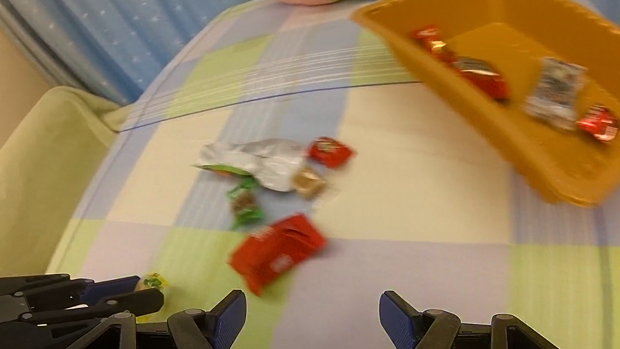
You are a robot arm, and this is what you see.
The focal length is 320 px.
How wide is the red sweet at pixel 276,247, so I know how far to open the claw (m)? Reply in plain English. The real-world width of the red sweet at pixel 276,247 is close to 0.035 m.
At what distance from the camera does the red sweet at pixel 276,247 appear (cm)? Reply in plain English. The distance between the lens and the red sweet at pixel 276,247 is 21.7 cm.
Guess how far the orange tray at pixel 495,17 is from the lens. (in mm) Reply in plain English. Along the camera's viewing axis, the orange tray at pixel 495,17 is 283 mm out.
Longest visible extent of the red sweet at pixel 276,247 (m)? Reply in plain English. Along its longest axis, the red sweet at pixel 276,247 measures 0.062 m.
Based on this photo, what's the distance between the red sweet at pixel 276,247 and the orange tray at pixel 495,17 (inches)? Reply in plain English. Taking depth into account, the red sweet at pixel 276,247 and the orange tray at pixel 495,17 are 14.4 in apart.
